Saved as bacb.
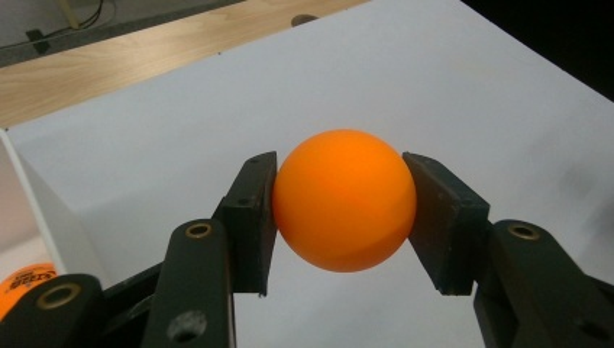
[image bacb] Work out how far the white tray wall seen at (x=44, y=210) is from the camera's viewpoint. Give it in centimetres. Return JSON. {"answer_cm": 14.4}
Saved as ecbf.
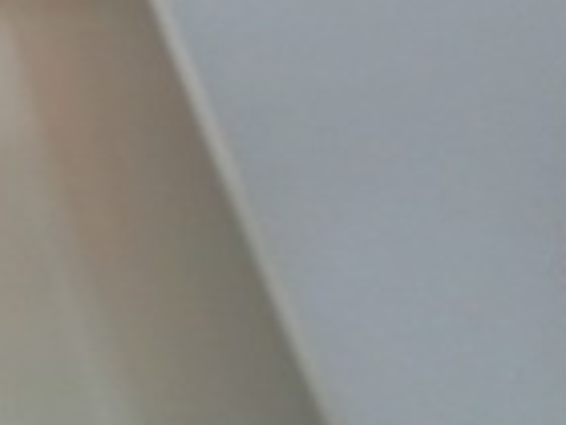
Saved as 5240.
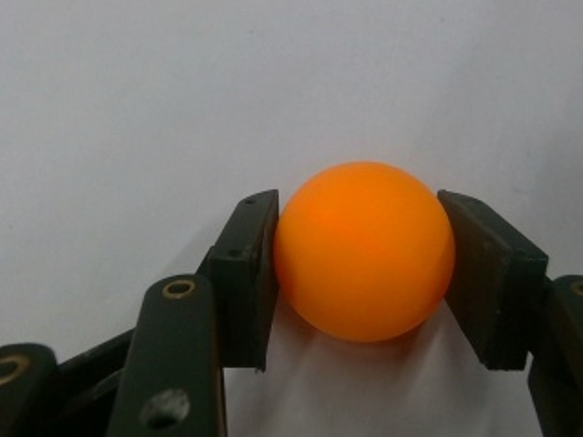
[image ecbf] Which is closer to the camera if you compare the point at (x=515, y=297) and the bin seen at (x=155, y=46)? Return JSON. {"answer": "bin seen at (x=155, y=46)"}
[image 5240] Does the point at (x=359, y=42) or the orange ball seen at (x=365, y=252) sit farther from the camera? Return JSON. {"answer": "point at (x=359, y=42)"}
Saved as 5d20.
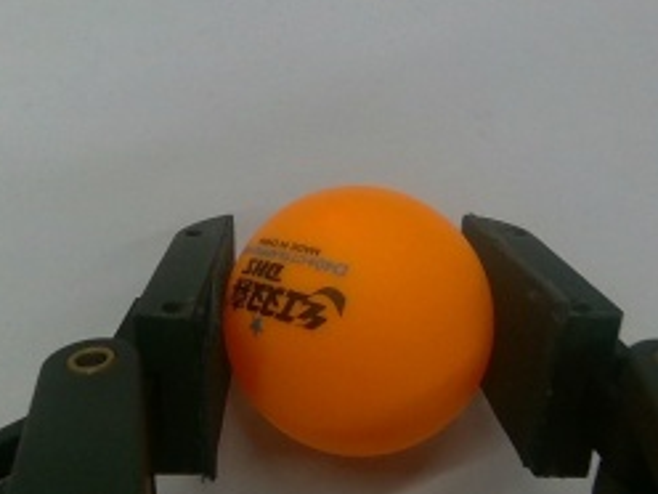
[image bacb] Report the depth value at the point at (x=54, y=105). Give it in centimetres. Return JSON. {"answer_cm": 30.4}
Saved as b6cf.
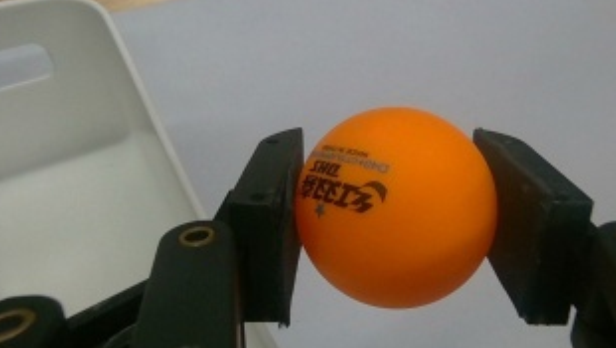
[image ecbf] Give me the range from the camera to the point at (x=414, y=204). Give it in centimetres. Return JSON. {"answer_cm": 26.6}
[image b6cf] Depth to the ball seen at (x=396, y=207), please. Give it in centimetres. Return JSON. {"answer_cm": 7.7}
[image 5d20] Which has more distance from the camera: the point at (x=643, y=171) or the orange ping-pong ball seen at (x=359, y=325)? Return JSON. {"answer": "point at (x=643, y=171)"}
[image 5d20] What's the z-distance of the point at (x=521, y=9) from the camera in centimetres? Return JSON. {"answer_cm": 15.8}
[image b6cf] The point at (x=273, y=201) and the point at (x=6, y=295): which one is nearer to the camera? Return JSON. {"answer": "point at (x=273, y=201)"}
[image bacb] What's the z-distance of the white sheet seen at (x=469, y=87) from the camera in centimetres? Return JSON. {"answer_cm": 38.7}
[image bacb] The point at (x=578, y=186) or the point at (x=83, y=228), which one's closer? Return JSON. {"answer": "point at (x=83, y=228)"}
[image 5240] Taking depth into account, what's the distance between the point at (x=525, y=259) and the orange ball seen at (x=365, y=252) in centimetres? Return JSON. {"answer_cm": 2.9}
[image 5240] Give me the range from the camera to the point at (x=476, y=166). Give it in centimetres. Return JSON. {"answer_cm": 12.5}
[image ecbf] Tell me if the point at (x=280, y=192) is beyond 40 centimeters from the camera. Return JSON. {"answer": false}
